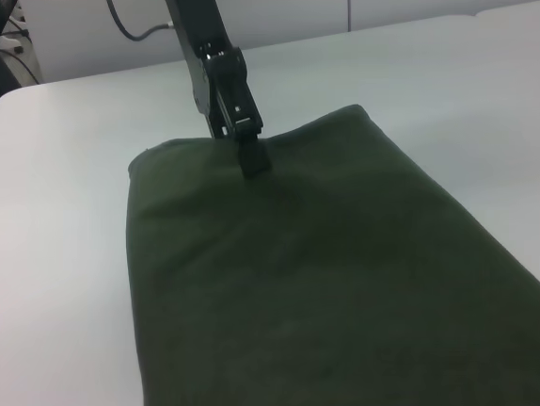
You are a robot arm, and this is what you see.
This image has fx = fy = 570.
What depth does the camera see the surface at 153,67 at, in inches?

about 27.3 inches

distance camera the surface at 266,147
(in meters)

about 0.453 meters

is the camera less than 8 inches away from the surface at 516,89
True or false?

false

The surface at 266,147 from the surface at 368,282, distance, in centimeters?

about 16.8 centimeters

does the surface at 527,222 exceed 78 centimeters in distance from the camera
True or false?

false

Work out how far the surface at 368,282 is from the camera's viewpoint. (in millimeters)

about 324 millimeters

